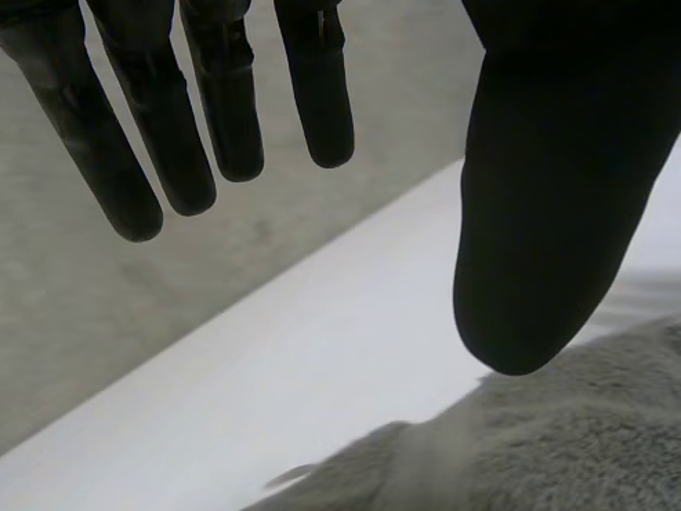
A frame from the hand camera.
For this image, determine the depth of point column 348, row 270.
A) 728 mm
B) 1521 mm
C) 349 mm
A)
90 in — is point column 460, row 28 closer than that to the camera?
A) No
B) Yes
B)
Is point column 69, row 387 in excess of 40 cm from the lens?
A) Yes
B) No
A)
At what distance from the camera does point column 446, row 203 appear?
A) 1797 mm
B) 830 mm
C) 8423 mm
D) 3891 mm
B)
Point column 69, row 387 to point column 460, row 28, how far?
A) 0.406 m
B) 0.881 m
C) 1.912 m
B)
